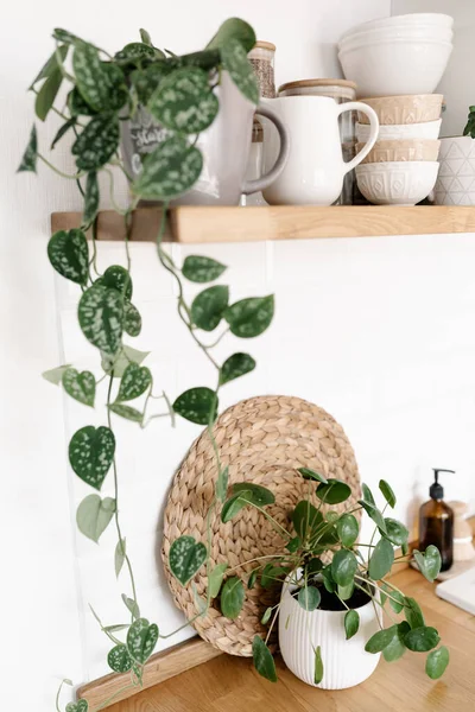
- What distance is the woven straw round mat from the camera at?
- 1.46 meters.
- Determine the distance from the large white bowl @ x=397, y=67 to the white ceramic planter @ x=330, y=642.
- 0.73 meters.
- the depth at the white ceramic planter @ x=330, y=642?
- 1.37 meters.
